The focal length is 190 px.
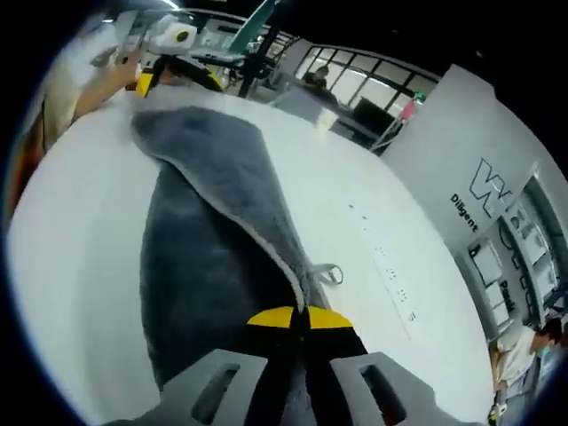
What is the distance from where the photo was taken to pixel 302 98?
6.911 ft

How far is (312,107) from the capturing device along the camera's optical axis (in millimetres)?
1995

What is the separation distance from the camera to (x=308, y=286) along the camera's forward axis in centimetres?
18.0

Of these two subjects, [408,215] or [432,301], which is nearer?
[432,301]

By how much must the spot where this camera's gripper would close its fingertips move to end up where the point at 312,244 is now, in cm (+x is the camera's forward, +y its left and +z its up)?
(10.5, -1.2, 2.6)

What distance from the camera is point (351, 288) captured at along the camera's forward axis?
214 mm

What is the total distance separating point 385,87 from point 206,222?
4.257 meters

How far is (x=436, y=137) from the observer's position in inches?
68.99

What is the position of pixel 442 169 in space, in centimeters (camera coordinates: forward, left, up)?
(178.0, -188.6, 66.3)

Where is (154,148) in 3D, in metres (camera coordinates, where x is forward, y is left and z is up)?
(0.193, 0.193, 0.100)

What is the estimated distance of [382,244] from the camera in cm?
32.1

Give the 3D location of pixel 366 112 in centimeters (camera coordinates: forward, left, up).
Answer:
(307.4, -141.8, 215.1)

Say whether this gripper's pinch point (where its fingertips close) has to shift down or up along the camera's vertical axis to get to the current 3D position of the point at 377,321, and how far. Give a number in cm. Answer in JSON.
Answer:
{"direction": "down", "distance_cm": 7.2}

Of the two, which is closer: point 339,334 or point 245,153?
point 339,334

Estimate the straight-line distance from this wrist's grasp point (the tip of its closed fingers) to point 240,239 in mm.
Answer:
89

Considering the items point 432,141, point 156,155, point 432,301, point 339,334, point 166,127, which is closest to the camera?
point 339,334

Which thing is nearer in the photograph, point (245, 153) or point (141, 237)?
point (141, 237)

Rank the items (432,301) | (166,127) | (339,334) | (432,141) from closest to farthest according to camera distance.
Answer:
(339,334) → (166,127) → (432,301) → (432,141)

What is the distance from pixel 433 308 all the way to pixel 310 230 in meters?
0.317

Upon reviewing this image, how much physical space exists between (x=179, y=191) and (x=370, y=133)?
2.767 meters

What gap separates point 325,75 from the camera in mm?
2307

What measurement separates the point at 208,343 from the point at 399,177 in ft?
9.032

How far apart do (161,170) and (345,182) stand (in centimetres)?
37.0

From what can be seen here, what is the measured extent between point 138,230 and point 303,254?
0.582 feet

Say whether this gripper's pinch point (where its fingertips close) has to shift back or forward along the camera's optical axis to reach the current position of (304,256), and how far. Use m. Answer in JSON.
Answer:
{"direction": "forward", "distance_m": 0.081}

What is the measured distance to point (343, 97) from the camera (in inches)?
144.94

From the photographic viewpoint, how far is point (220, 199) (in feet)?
0.647
